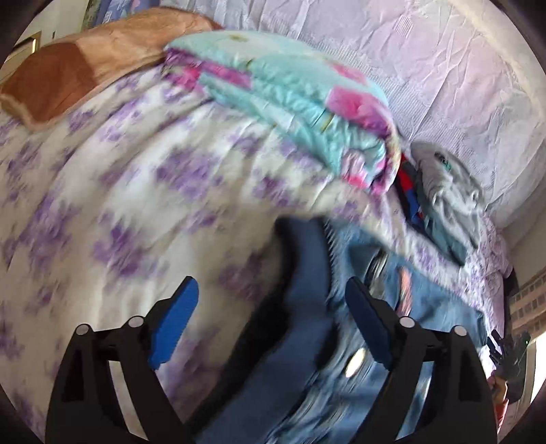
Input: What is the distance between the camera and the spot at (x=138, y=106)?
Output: Maybe 7.5in.
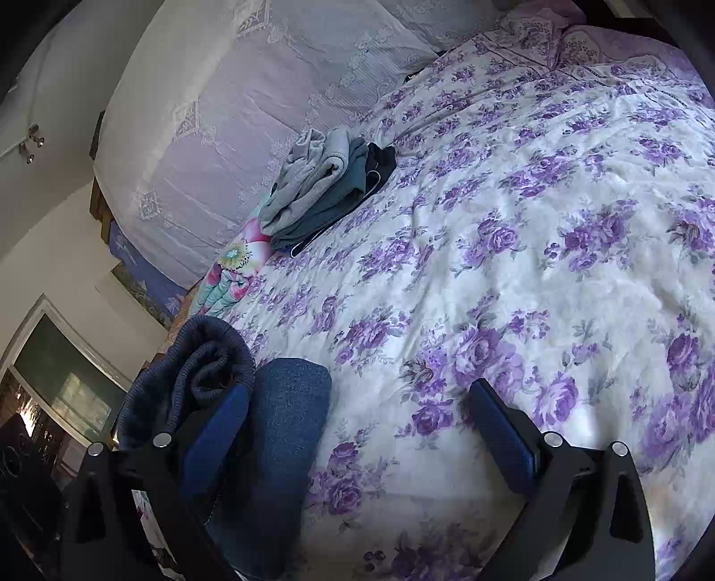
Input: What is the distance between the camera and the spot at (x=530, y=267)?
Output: Maybe 5.0in.
